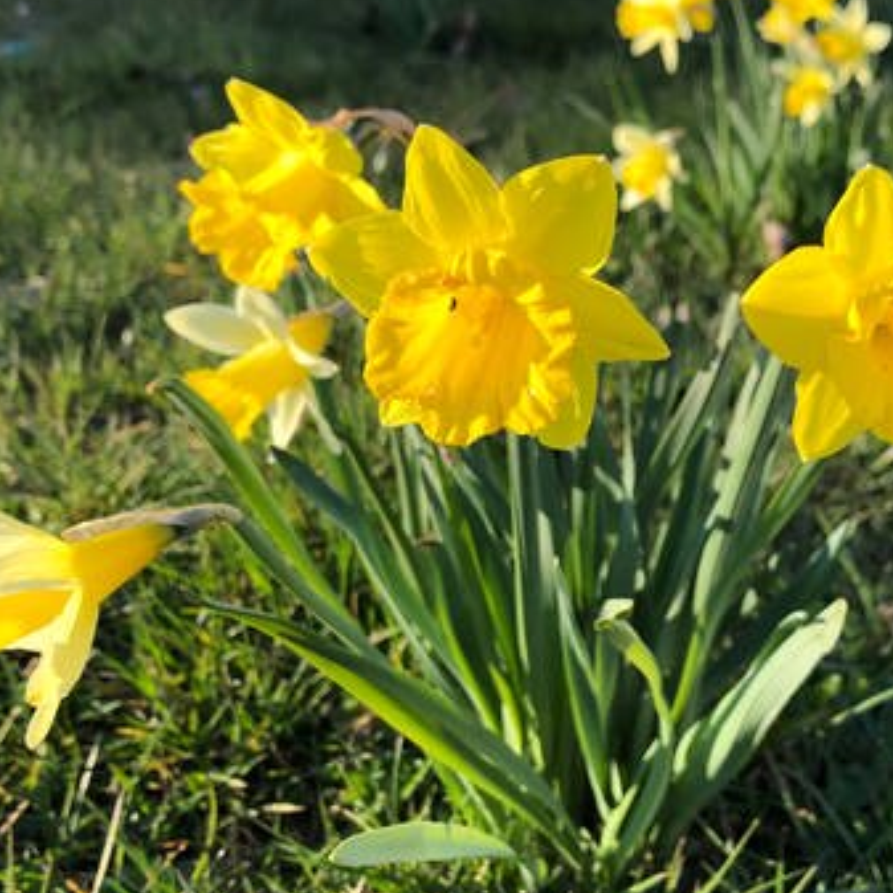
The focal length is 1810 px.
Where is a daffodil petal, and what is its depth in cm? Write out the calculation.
Position in the image: (449, 197)
Opposite edges: (420, 128), (472, 250)
Size in pixels = sqrt((472 - 420)^2 + (250 - 128)^2) = 133 px
Actual size ≈ 3.7 cm
Depth = focal length * actual size / size in pixels = 1810 * 3.7 / 133 = 50.4 cm
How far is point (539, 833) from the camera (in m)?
0.68
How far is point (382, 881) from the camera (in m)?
0.67
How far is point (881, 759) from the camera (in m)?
0.73
